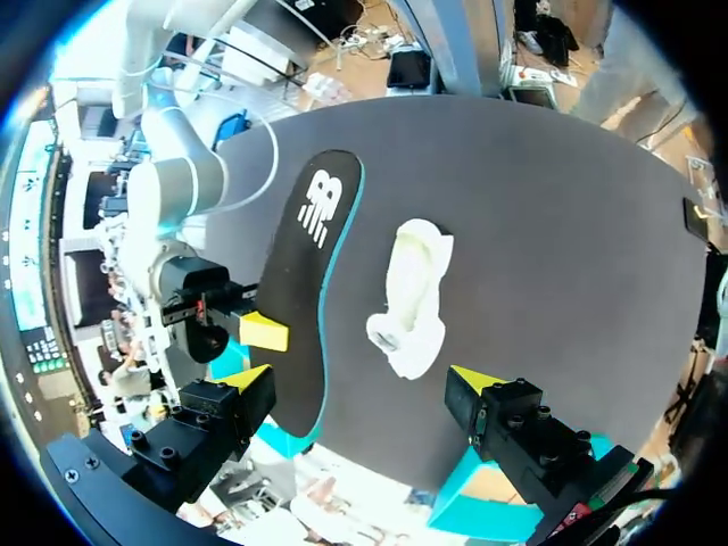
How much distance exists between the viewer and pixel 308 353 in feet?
0.570

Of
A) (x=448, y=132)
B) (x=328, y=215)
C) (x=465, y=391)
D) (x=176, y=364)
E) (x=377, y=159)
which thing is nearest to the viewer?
(x=465, y=391)

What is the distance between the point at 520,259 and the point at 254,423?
433 millimetres

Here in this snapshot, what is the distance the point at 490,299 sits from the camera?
386 millimetres

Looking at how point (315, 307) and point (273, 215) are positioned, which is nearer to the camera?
point (315, 307)

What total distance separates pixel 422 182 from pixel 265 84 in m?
2.155

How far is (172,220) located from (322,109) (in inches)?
18.33

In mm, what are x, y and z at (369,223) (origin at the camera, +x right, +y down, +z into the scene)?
(15, -113, 485)

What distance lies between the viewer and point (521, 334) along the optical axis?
360 millimetres

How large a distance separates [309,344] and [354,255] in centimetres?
35.1

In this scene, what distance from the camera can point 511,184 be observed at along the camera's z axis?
34.6 centimetres

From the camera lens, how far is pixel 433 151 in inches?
15.98

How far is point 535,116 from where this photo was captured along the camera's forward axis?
0.294 m

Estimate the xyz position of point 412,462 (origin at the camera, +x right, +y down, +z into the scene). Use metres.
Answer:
(0.131, 0.476, 0.480)

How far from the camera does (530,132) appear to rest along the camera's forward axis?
30.7 centimetres

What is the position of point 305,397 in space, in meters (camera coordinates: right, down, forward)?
(-0.047, 0.099, 0.179)

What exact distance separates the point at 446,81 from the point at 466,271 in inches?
31.56

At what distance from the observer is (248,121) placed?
1718 mm

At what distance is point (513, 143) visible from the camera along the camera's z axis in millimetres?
330

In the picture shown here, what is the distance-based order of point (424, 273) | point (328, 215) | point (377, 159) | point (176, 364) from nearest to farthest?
point (328, 215)
point (424, 273)
point (377, 159)
point (176, 364)

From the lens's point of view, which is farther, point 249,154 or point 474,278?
point 249,154

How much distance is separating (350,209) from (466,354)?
37.7 centimetres

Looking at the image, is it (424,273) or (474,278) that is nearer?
(424,273)
